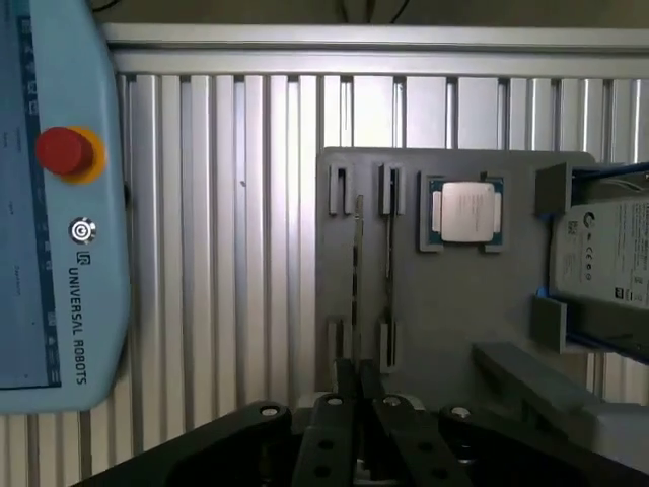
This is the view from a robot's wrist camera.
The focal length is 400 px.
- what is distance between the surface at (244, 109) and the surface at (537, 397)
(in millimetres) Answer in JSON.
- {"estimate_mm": 266}
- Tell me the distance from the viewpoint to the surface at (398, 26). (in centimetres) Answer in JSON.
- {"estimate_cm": 29.3}
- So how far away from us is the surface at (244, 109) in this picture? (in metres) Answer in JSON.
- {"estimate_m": 0.298}
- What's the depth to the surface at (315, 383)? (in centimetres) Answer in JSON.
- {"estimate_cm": 30.5}
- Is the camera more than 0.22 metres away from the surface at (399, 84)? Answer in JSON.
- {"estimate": true}
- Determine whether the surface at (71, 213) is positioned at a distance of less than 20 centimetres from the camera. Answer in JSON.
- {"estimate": false}
